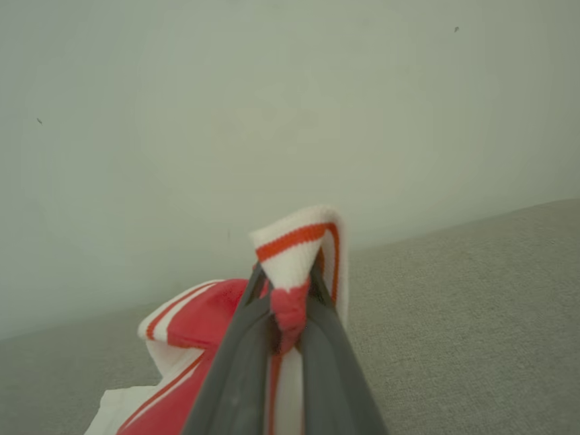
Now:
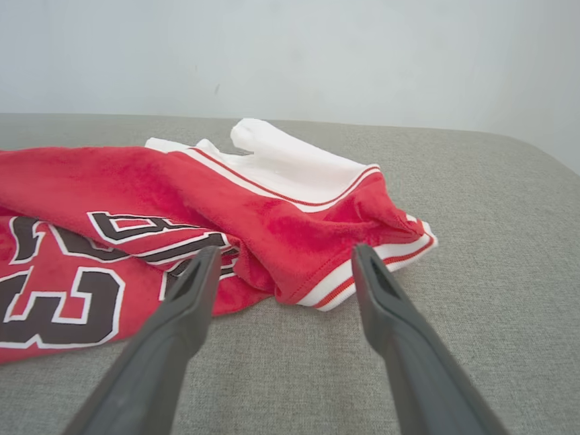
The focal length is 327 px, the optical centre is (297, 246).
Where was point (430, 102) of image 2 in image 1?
[465, 179]
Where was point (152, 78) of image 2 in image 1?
[164, 253]
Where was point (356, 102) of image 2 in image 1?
[381, 207]
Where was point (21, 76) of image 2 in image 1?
[42, 286]
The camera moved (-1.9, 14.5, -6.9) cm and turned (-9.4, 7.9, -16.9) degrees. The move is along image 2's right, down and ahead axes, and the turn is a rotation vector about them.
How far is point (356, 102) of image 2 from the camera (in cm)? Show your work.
Same point in image 1: (381, 207)
Lens distortion: small
Without the rotation = (381, 207) rotated by (9.4, -7.9, 16.9) degrees = (352, 174)
Parallax in y = 174 − 102 = 72 px
Pixels from centre = 174 − 246 = -72 px
Depth = (focal length × move down − pixels from centre × move ahead) / parallax = (327 × 14.5 − (-72) × (-6.9)) / 72 = (4741.5 − 496.8) / 72 = 4244.7 / 72 = 59.0 cm
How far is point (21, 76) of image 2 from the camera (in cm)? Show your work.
Same point in image 1: (42, 286)
Lens distortion: too large to triangulate
Depth by eye ≈ 56.3 cm
